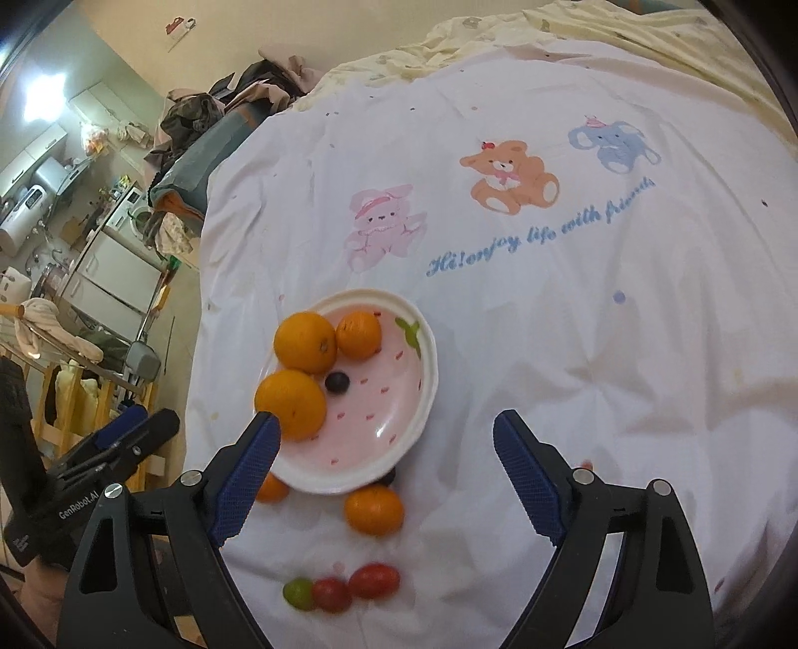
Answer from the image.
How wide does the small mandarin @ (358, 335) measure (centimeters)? Roughly 4.3 centimeters.
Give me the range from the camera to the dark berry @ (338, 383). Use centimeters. Roughly 27.8 centimeters.
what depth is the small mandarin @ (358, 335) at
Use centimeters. Roughly 27.3 centimeters.
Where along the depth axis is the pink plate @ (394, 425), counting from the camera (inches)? Roughly 9.4 inches.
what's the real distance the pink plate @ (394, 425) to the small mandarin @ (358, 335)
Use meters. Roughly 0.085 meters.
